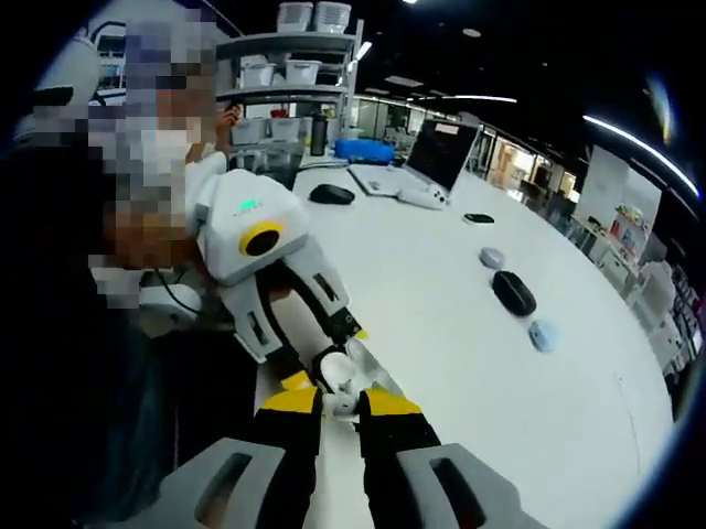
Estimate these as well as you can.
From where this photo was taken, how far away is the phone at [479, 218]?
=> roughly 52.7 cm
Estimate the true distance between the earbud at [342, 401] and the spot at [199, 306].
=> roughly 36.1 cm
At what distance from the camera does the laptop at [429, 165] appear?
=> roughly 67.9 cm
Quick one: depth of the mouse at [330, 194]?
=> roughly 48.6 cm
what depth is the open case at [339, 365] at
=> roughly 15.2 cm
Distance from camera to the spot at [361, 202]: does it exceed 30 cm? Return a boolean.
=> true
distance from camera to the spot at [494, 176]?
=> roughly 442.4 cm
